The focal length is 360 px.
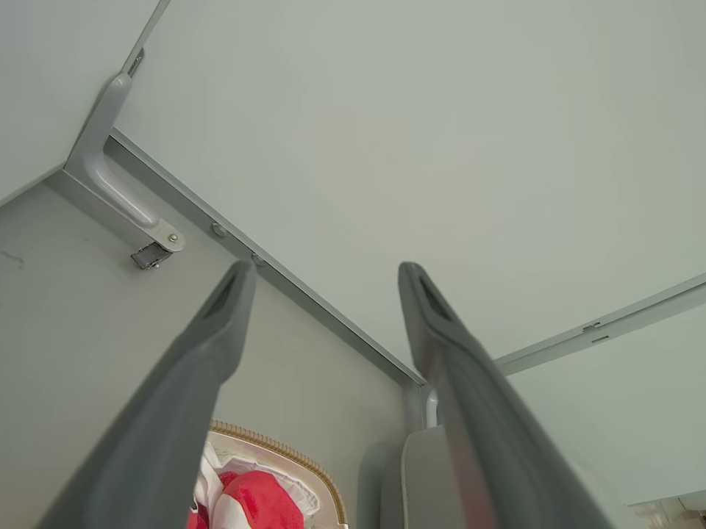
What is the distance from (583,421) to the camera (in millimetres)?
1025

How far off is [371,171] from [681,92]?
0.427 m

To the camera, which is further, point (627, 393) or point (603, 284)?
point (627, 393)

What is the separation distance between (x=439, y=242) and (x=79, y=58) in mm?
591

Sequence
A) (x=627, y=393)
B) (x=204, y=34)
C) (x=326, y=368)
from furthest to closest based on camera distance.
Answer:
(x=627, y=393), (x=326, y=368), (x=204, y=34)

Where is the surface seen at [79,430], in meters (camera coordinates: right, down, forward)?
(-0.338, 0.207, 0.409)

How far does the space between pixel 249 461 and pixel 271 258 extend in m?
0.392

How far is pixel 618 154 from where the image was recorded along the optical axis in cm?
55.7

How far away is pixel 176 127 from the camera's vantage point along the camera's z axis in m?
0.566

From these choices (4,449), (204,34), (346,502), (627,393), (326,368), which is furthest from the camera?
(627,393)

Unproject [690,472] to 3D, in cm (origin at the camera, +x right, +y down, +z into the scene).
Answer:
(102.9, 63.7, 114.9)

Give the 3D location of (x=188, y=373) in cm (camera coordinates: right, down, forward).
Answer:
(-3.4, 2.3, 7.1)

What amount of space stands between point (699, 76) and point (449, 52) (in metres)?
0.322

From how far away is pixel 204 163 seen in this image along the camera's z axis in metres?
0.606

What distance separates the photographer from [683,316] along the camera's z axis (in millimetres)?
772

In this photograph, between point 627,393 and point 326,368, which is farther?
point 627,393

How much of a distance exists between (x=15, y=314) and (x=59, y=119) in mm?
255

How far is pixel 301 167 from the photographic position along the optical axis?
1.979 ft

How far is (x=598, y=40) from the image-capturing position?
459 mm

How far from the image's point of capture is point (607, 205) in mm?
616

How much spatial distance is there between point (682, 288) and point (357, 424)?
2.304ft

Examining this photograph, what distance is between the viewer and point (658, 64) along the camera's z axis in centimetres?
47.1
